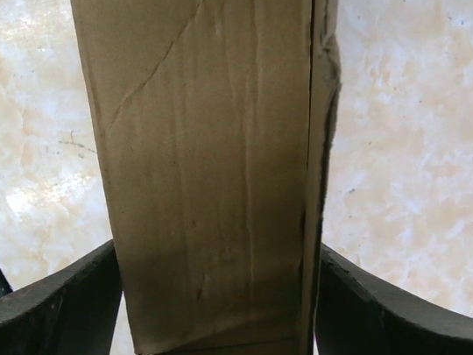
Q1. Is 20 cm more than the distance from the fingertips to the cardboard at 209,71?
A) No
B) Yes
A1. B)

